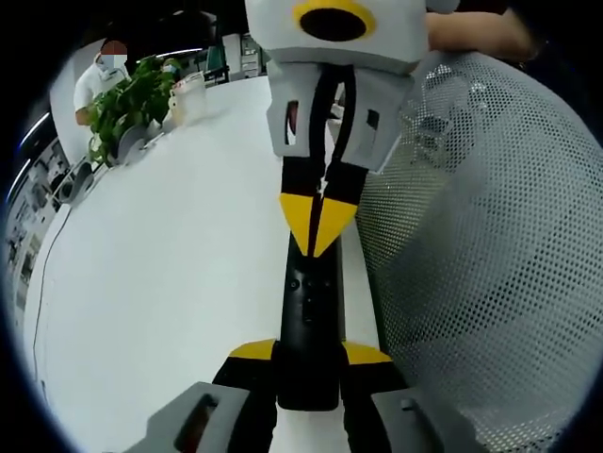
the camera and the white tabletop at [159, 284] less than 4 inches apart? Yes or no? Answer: No.
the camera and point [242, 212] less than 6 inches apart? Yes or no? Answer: No.
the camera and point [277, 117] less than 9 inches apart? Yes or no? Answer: Yes.
